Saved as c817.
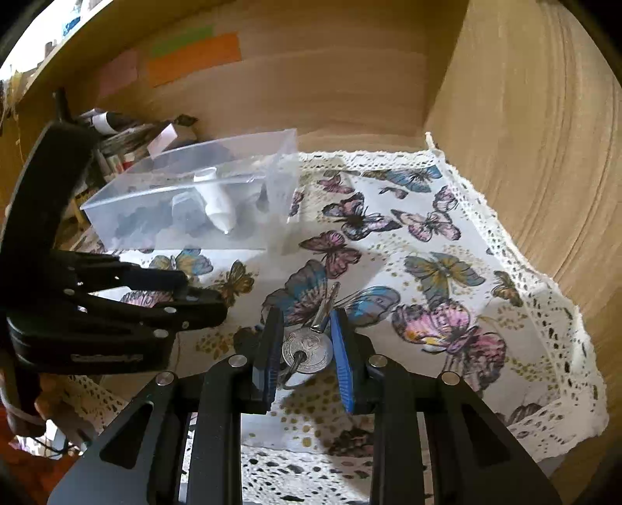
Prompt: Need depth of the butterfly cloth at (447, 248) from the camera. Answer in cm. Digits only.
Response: 19.7

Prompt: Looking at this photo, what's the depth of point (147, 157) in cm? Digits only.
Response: 29.9

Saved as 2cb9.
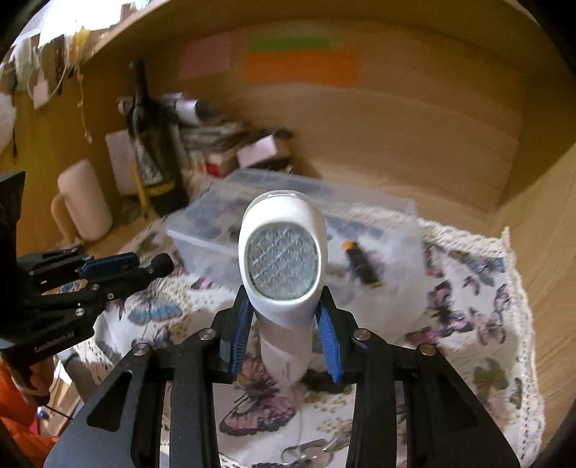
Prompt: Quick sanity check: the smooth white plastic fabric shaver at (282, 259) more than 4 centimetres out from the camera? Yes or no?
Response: Yes.

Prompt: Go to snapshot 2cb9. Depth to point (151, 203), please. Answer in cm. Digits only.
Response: 38.7

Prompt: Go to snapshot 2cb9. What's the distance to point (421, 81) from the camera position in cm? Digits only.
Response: 22.5

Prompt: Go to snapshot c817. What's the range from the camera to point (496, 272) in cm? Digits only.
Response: 15.9

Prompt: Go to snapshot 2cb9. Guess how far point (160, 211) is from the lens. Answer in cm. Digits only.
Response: 35.5

